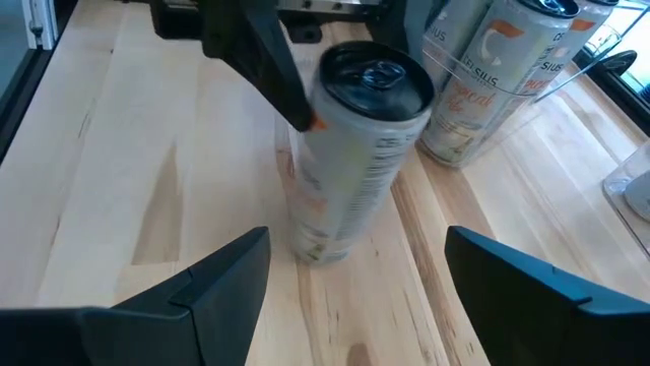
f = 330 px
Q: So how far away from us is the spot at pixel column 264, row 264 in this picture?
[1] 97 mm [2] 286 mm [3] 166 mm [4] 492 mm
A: 1
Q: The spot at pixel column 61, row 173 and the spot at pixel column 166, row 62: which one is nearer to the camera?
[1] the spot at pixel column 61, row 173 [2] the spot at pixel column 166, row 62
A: 1
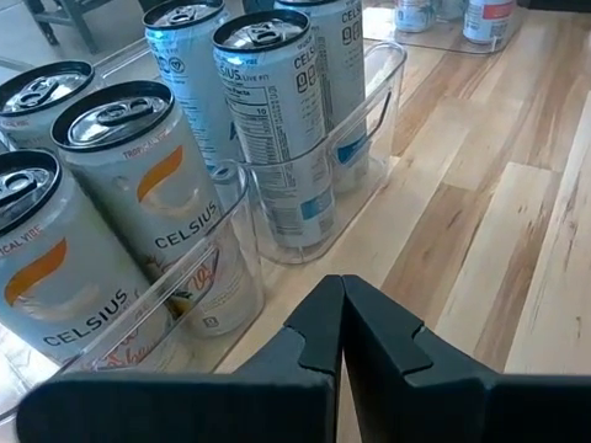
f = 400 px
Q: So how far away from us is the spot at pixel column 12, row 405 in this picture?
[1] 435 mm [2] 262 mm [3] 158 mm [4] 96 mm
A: 2
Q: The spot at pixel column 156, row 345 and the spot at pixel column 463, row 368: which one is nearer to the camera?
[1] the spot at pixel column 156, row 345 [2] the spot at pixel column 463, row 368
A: 2
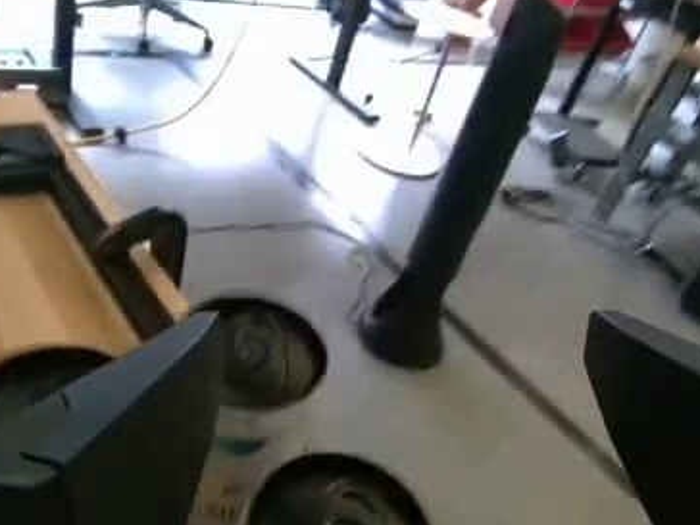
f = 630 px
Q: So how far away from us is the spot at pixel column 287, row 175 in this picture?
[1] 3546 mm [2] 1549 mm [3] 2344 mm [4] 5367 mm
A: 3
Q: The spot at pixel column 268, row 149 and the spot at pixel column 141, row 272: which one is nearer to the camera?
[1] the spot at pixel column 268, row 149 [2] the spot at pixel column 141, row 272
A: 2
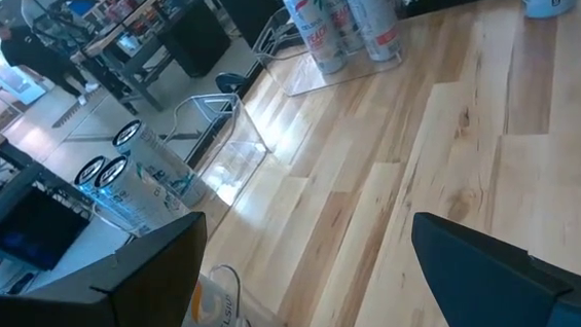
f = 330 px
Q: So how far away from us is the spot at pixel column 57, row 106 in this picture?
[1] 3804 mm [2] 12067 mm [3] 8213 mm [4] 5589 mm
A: 1
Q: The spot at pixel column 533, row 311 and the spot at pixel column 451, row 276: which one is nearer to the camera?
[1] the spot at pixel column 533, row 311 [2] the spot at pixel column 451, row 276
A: 1
